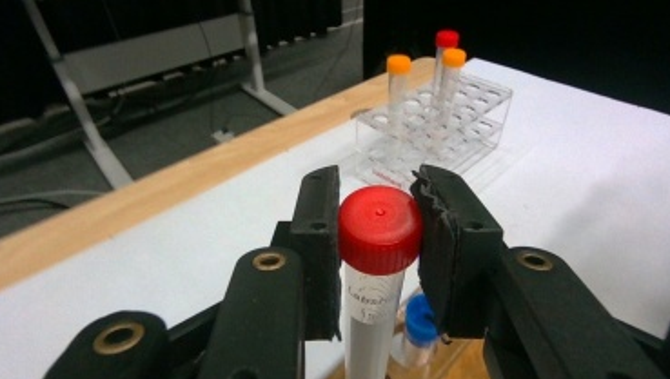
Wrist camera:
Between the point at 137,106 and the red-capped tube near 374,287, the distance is 7.0 ft.
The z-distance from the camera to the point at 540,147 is 1.5 ft.
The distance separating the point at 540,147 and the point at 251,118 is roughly 5.0 ft.
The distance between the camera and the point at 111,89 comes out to 6.4 ft.
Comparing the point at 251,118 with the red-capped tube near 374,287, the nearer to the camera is the red-capped tube near 374,287.
